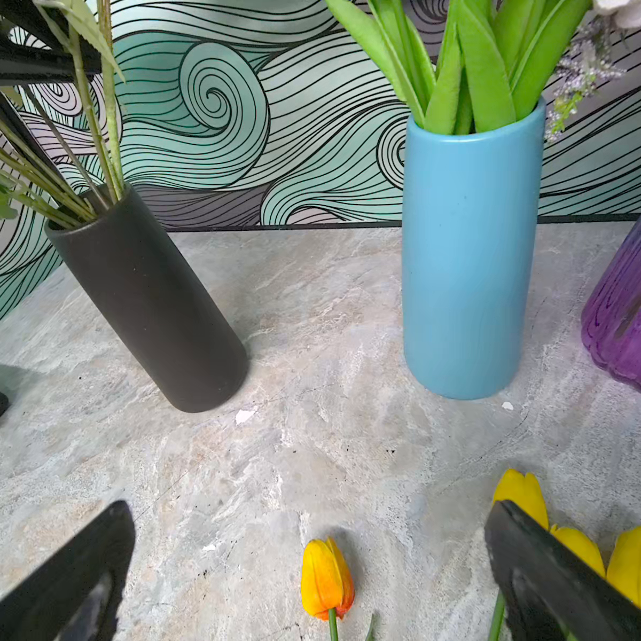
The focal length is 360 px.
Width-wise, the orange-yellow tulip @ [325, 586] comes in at 3.4 cm.
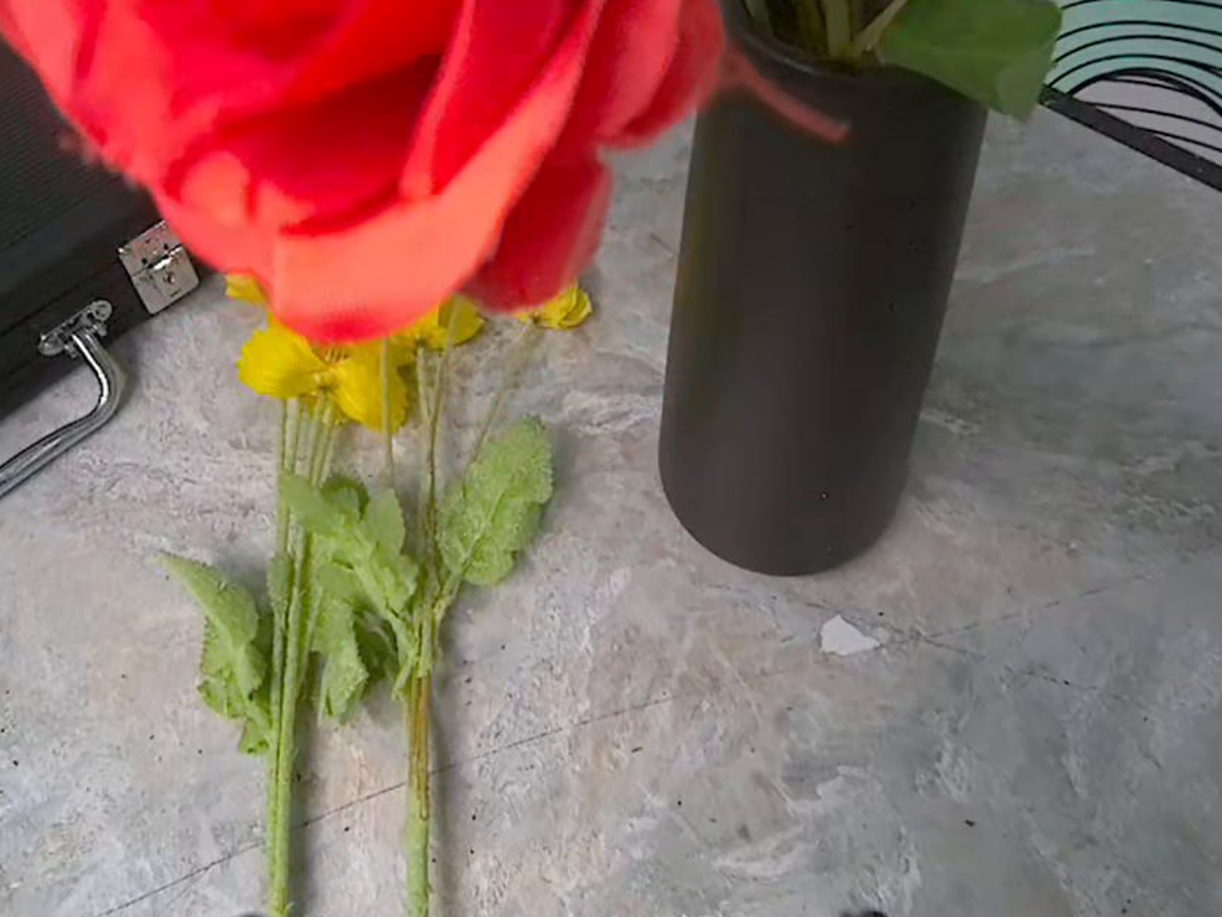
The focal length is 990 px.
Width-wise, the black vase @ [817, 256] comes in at 8.2 cm.
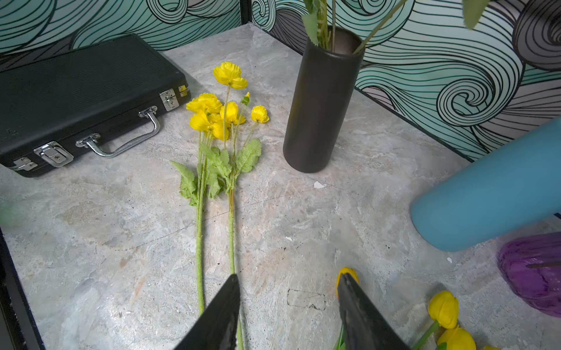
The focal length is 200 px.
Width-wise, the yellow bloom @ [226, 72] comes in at 5.0 cm.
